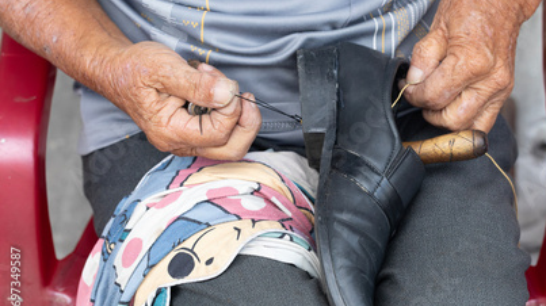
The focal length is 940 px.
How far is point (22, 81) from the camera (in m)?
0.885
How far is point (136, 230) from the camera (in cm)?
72.0
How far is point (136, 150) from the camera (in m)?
0.834
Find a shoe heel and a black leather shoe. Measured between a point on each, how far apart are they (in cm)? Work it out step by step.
Shoe heel: at (317, 98), depth ≈ 73.1 cm
Black leather shoe: at (355, 182), depth ≈ 71.5 cm
Gap in the image plane ≈ 7.1 cm
Depth gap = 73.1 - 71.5 = 1.6 cm
Distance = sqrt(gap in the image plane^2 + depth gap^2) = sqrt(7.1^2 + 1.6^2) = 7.3 cm
